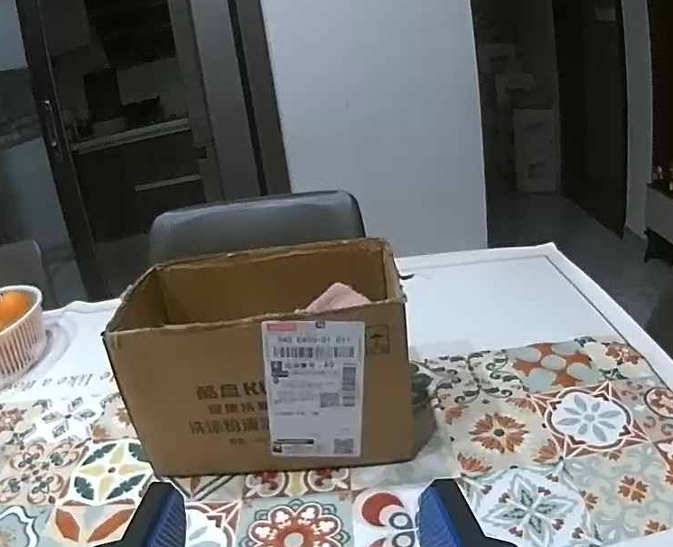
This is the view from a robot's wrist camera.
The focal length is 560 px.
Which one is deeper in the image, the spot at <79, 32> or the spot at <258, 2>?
The spot at <79, 32> lies farther out.

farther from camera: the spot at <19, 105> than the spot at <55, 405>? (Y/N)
Y

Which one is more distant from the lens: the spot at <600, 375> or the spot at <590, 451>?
The spot at <600, 375> lies farther out.

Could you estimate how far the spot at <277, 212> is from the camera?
Roughly 91.5 centimeters.

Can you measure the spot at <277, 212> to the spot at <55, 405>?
It's about 47.3 centimeters.

